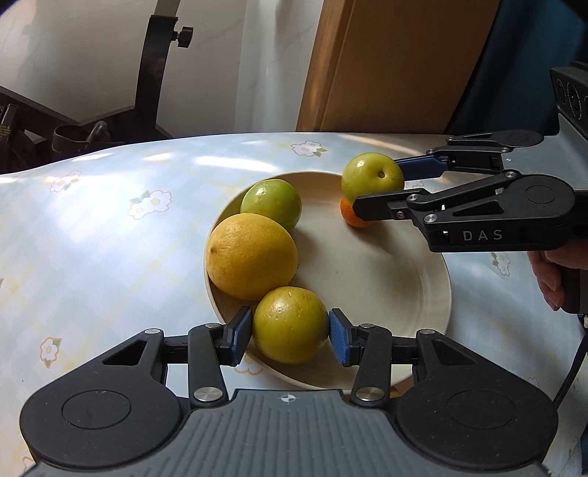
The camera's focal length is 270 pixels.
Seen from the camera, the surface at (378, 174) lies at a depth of 18.5 centimetres.
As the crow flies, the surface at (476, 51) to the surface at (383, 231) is 44.7 centimetres.
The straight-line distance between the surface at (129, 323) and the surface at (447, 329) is 25.9 centimetres.
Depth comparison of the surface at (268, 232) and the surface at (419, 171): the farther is the surface at (419, 171).
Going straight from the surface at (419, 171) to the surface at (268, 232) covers 12.8 centimetres.
